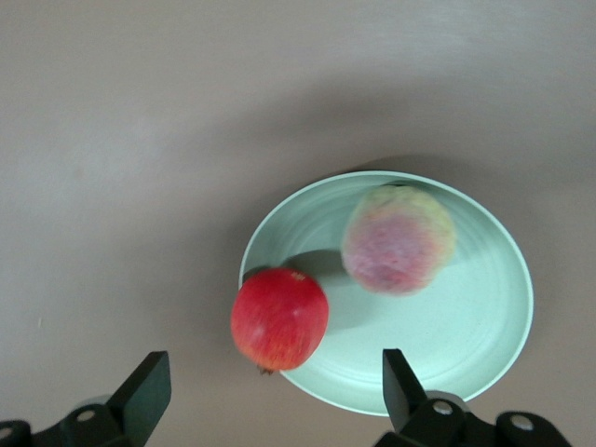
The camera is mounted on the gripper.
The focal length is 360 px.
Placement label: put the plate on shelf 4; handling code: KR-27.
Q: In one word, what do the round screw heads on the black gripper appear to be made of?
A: Metal
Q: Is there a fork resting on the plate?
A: No, there is no fork.
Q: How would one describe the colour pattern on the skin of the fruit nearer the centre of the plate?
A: Blotchy pink blending into yellow-green
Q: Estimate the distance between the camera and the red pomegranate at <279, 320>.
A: 0.270 m.
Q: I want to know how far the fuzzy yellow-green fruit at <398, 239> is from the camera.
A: 0.231 m.
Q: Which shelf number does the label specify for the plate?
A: The label specifies shelf 4 for the plate.
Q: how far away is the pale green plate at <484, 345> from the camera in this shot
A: 0.295 m.
